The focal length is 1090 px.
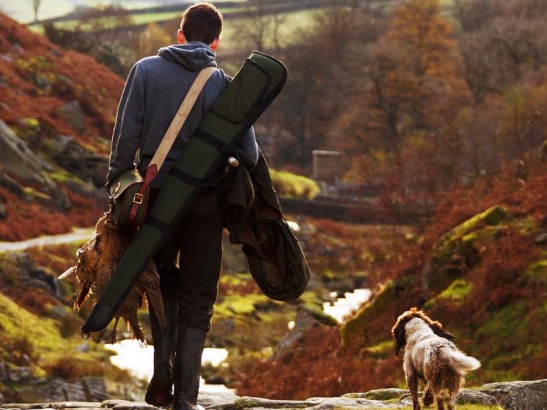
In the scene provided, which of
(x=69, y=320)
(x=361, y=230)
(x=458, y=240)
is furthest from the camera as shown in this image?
(x=361, y=230)

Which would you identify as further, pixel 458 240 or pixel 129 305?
pixel 458 240

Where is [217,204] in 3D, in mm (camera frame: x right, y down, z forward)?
(-342, -2, 6582)

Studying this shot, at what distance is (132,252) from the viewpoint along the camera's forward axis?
6.32 meters

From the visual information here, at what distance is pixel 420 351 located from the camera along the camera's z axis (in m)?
6.69

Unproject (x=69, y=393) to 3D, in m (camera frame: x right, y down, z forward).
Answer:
(-4.26, 3.94, 22.81)

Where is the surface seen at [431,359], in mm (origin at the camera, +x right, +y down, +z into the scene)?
(950, 931, 6526)

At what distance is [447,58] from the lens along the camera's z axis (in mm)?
69547

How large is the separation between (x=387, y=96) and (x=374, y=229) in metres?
18.1

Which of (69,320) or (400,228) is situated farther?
(400,228)

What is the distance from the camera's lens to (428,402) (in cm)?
722

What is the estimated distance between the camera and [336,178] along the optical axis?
64.3 metres

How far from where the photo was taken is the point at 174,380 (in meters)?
6.55

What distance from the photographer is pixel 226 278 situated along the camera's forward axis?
130ft

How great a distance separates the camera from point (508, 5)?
242ft

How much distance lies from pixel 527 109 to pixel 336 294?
32.5 feet

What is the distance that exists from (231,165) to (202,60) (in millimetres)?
651

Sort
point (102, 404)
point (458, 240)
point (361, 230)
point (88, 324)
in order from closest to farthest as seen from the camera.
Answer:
1. point (88, 324)
2. point (102, 404)
3. point (458, 240)
4. point (361, 230)

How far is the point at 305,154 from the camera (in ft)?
250

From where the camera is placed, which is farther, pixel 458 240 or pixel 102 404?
pixel 458 240

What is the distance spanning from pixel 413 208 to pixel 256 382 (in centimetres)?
1105

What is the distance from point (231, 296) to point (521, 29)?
105 feet

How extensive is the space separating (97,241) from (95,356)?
2040 centimetres
